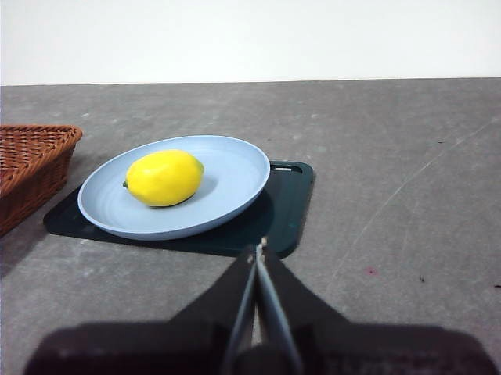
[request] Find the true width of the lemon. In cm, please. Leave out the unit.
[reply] 7.3
